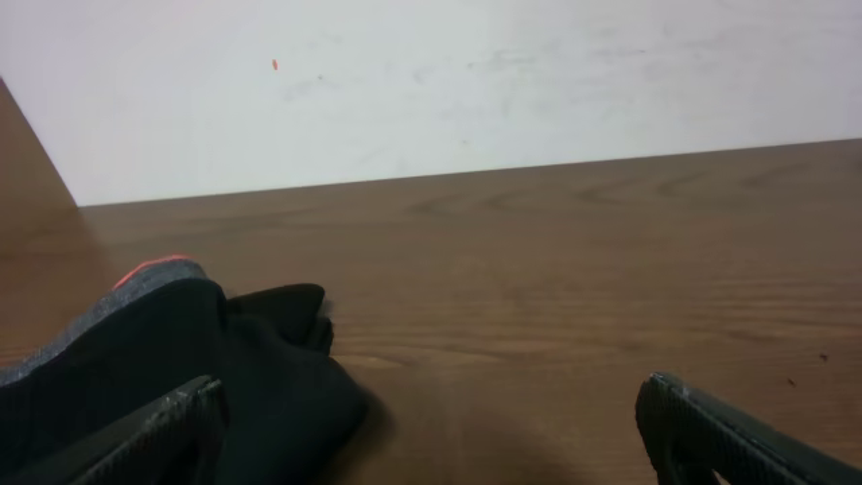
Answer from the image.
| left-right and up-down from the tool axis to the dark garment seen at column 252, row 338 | 0.097m to the left and 0.077m down |
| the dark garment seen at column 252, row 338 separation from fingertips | 0.170m |
